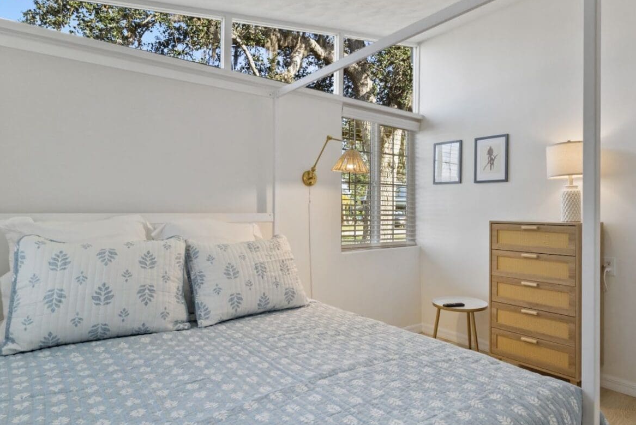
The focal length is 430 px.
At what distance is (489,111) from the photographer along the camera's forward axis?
11.3ft

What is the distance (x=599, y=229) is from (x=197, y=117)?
7.53 feet

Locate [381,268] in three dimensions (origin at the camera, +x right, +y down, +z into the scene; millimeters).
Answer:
(559, 490, 3716)

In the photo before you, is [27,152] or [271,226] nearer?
[27,152]

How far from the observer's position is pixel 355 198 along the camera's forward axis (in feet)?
12.1

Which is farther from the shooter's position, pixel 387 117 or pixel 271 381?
pixel 387 117

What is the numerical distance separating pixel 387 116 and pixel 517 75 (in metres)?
1.13

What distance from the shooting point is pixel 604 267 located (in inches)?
105

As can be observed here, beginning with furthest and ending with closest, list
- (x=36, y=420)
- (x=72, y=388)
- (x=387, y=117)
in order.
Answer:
(x=387, y=117), (x=72, y=388), (x=36, y=420)

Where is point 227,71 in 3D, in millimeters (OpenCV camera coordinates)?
(-559, -891, 2827)

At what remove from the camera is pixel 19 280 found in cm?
174

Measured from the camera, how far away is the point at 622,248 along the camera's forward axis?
262 centimetres

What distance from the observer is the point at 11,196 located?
7.30 feet

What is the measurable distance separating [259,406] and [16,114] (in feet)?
6.40

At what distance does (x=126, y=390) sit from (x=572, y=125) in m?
3.04

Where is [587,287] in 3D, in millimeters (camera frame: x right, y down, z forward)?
(865, 240, 1300)

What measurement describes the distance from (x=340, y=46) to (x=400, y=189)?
136 cm

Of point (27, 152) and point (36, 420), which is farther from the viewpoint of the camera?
point (27, 152)

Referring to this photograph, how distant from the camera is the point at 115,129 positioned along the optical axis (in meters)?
2.50

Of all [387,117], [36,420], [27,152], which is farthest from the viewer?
[387,117]

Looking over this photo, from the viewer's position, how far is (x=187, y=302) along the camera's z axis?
2178 mm

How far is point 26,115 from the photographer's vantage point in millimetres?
2273

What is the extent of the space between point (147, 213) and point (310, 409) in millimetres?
1793
